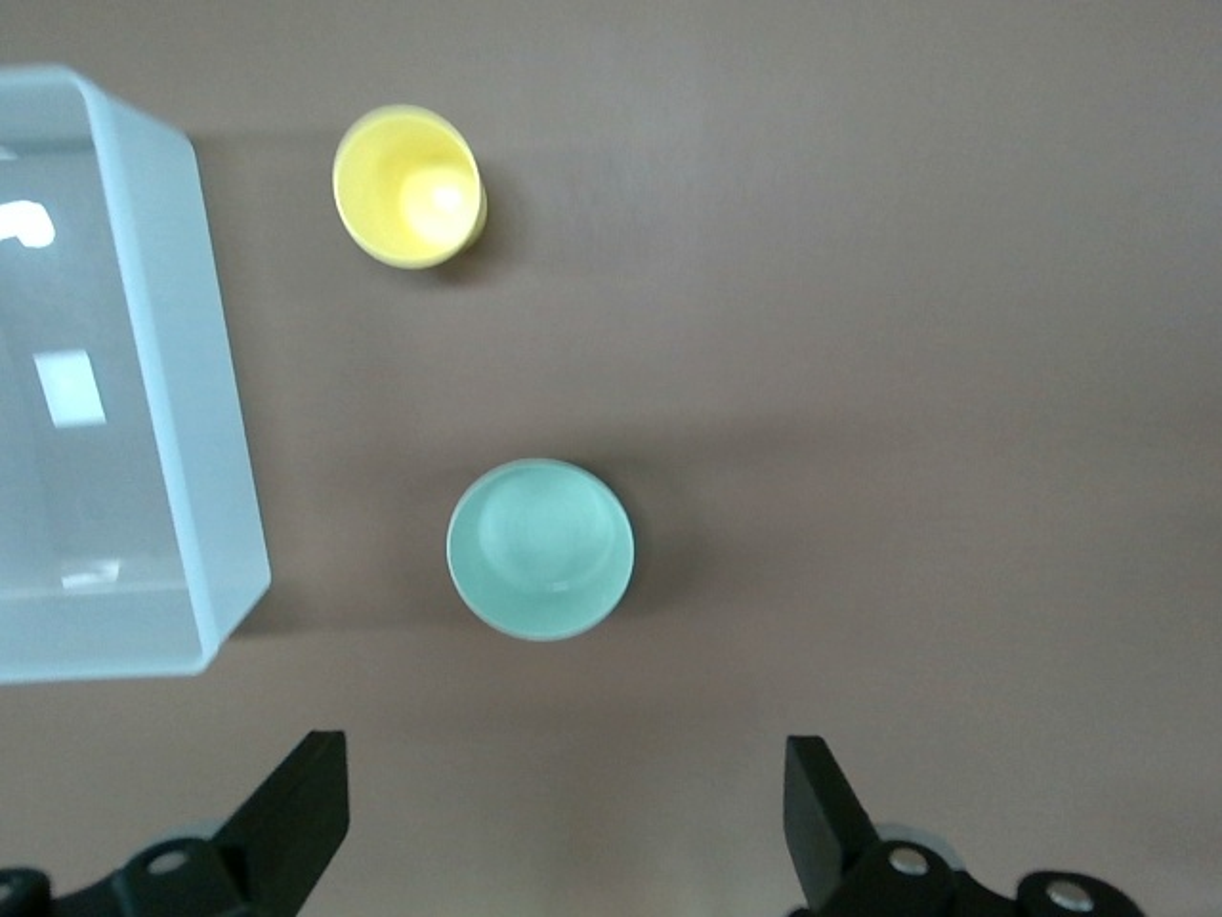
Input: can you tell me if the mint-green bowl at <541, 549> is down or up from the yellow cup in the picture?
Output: down
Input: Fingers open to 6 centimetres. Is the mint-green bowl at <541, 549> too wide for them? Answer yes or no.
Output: yes
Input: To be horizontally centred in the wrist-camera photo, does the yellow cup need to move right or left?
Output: right
